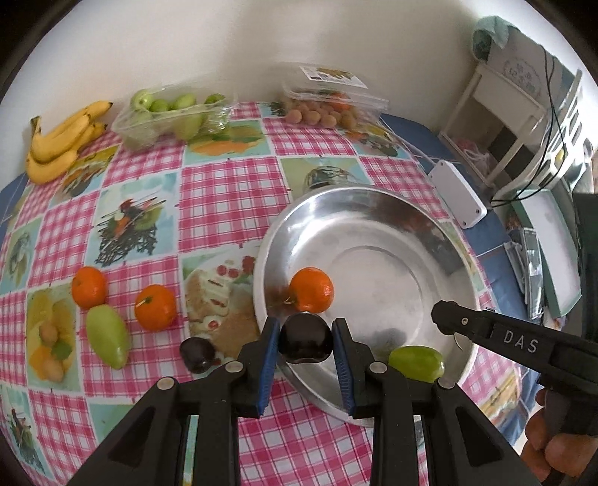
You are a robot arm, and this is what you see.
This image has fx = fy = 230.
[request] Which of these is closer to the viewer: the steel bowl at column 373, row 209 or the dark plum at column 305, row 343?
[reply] dark plum
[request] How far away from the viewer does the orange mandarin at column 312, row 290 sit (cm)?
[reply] 16.7
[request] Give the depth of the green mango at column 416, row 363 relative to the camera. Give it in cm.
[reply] 15.5
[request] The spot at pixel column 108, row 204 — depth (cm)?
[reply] 19.5
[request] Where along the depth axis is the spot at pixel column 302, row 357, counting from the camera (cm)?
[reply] 10.8
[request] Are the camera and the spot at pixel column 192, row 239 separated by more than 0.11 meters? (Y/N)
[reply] Y
